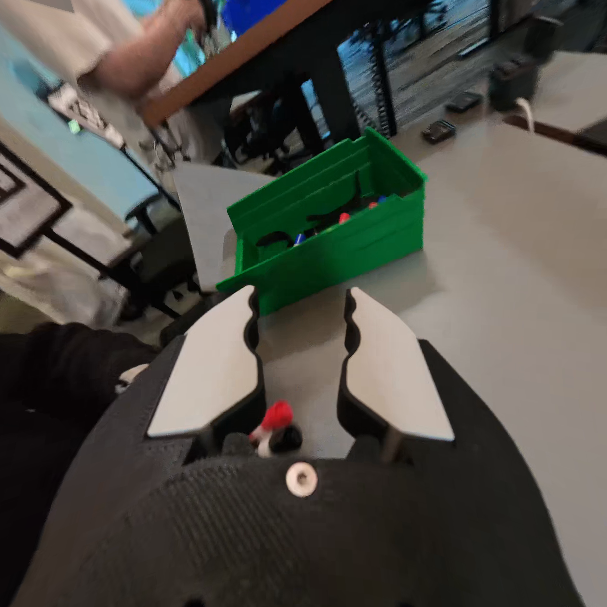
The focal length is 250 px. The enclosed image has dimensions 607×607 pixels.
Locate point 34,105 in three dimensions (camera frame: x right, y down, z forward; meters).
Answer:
(-3.206, -2.362, 3.033)

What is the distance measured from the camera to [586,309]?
0.231m

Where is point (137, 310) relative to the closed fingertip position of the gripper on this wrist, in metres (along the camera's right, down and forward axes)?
(-0.784, 0.040, 1.054)

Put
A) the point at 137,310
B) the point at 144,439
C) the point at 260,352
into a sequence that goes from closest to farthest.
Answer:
the point at 144,439 → the point at 260,352 → the point at 137,310

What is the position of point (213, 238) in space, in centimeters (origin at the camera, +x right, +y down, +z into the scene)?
(-26.2, -18.9, 73.9)

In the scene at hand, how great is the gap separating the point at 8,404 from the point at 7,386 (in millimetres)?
21

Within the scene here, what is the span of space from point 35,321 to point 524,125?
1.840 metres

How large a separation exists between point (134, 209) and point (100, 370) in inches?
49.56

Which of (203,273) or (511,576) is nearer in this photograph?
(511,576)

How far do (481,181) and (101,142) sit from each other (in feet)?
17.021

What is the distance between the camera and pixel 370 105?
253.8cm

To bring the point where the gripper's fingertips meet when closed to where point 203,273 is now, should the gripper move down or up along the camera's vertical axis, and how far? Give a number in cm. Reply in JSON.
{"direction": "up", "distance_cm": 9.1}

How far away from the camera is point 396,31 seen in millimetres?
3491

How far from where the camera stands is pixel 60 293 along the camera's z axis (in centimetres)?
93.5

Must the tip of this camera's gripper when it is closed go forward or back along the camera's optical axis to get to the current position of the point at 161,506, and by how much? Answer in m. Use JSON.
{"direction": "back", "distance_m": 0.100}

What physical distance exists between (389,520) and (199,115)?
1.117 metres

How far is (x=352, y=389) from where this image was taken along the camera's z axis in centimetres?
7.4

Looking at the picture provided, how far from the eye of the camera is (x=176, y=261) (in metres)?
1.035

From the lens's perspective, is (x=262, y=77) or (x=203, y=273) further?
(x=203, y=273)

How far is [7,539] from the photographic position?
0.211m

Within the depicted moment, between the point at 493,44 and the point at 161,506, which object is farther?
the point at 493,44

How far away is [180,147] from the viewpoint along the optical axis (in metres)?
0.567

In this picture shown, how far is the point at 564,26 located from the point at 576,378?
3.079 metres

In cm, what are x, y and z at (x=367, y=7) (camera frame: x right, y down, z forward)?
(11.7, -53.6, 46.1)

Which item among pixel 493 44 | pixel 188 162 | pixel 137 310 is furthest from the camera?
pixel 493 44

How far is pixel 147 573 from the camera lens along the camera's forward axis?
0.128 ft

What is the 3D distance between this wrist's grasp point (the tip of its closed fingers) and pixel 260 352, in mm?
248
